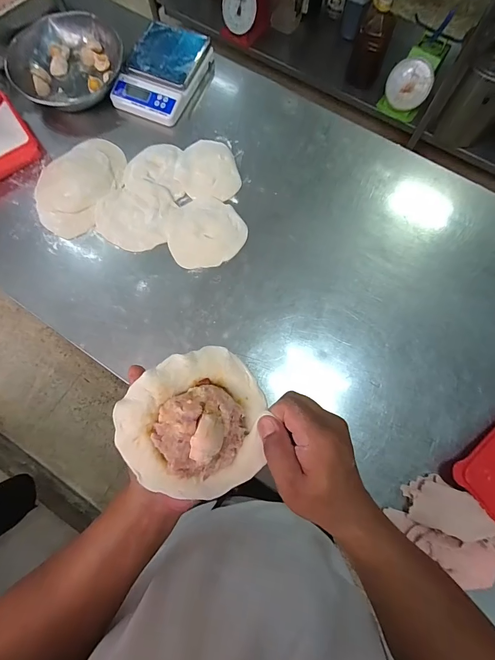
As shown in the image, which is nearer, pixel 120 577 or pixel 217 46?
pixel 120 577

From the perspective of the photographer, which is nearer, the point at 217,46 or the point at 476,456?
the point at 476,456

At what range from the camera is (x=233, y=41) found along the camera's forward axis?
1709 mm

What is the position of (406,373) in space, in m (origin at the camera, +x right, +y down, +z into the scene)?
(0.276, 0.075, 0.567)

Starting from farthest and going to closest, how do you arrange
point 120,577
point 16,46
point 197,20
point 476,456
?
point 197,20, point 16,46, point 476,456, point 120,577

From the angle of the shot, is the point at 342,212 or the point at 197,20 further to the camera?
the point at 197,20

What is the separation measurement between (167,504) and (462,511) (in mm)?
446

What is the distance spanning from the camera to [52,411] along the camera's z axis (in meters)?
1.475

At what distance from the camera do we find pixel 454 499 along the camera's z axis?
0.494 meters

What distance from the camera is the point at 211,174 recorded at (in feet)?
2.177

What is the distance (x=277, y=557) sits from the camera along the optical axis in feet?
1.116

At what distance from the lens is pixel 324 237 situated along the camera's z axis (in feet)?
2.070

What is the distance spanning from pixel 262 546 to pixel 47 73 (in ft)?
3.303

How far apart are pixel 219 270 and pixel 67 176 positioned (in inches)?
14.54

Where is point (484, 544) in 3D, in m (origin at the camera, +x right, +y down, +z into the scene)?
(0.342, 0.309, 0.470)

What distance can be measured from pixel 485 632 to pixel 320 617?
0.156 meters

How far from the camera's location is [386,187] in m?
0.660

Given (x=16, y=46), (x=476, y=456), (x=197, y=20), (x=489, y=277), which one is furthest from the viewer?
(x=197, y=20)

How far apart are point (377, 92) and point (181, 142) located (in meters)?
1.330

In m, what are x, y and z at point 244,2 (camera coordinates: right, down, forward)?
(-0.013, -1.538, 1.530)

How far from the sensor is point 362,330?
23.27 inches

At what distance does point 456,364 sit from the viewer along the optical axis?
57.1cm

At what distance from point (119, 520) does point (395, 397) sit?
455mm
